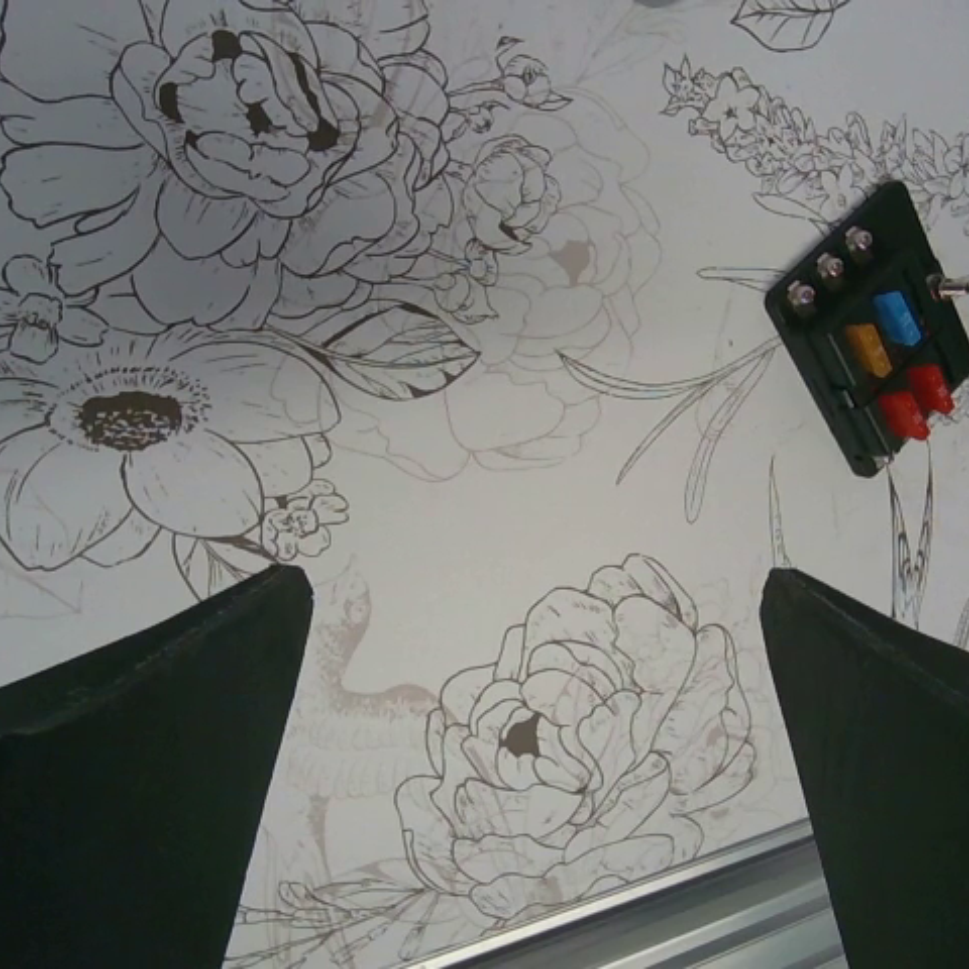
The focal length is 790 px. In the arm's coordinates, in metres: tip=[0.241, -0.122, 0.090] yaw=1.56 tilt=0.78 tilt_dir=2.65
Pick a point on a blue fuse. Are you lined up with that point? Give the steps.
Blue fuse: at (895, 313)
Going straight down, the gripper lands at: (392, 495)
Gap right in the image: about 0.160 m
Gap up in the image: about 0.051 m
Image right, in the arm's axes = (cos(yaw), sin(yaw)) = (cos(1.56), sin(1.56)) = (0.011, 1.000)
Image up, in the arm's axes = (-sin(yaw), cos(yaw)) = (-1.000, 0.011)
Move = gap right * image right + gap up * image up = 0.160 * (0.011, 1.000) + 0.051 * (-1.000, 0.011) = (-0.049, 0.161) m
New position = tip + move = (0.241, -0.122) + (-0.049, 0.161) = (0.192, 0.039) m
Distance to move = sqrt((-0.049)^2 + 0.161^2) = 0.168 m
Lined up (within 0.02 m)? 0.168 >= 0.02, so no
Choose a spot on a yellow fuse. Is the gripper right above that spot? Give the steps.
Yellow fuse: at (865, 338)
Going straight down, the gripper lands at: (392, 495)
Gap right in the image: about 0.149 m
Gap up in the image: about 0.044 m
Image right, in the arm's axes = (cos(yaw), sin(yaw)) = (cos(1.56), sin(1.56)) = (0.011, 1.000)
Image up, in the arm's axes = (-sin(yaw), cos(yaw)) = (-1.000, 0.011)
Move = gap right * image right + gap up * image up = 0.149 * (0.011, 1.000) + 0.044 * (-1.000, 0.011) = (-0.042, 0.149) m
New position = tip + move = (0.241, -0.122) + (-0.042, 0.149) = (0.199, 0.027) m
Distance to move = sqrt((-0.042)^2 + 0.149^2) = 0.155 m
Lined up (within 0.02 m)? 0.155 >= 0.02, so no
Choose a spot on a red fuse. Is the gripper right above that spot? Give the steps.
Red fuse: at (899, 408)
Going straight down, the gripper lands at: (392, 495)
Gap right in the image: about 0.169 m
Gap up in the image: about 0.020 m
Image right, in the arm's axes = (cos(yaw), sin(yaw)) = (cos(1.56), sin(1.56)) = (0.011, 1.000)
Image up, in the arm's axes = (-sin(yaw), cos(yaw)) = (-1.000, 0.011)
Move = gap right * image right + gap up * image up = 0.169 * (0.011, 1.000) + 0.020 * (-1.000, 0.011) = (-0.018, 0.169) m
New position = tip + move = (0.241, -0.122) + (-0.018, 0.169) = (0.223, 0.047) m
Distance to move = sqrt((-0.018)^2 + 0.169^2) = 0.170 m
Lined up (within 0.02 m)? 0.170 >= 0.02, so no
